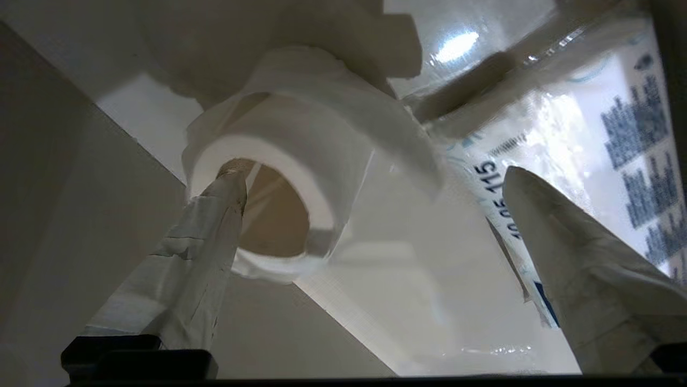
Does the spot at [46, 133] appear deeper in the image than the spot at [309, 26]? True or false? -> True.
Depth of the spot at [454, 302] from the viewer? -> About 30.6cm.
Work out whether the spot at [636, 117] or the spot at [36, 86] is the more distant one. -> The spot at [36, 86].
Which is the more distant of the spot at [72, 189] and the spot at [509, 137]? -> The spot at [72, 189].
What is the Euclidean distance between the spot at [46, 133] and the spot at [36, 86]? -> About 2.9cm.
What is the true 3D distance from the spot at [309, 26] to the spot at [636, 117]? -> About 16.2cm.
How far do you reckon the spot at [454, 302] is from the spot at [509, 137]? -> About 18.5cm.
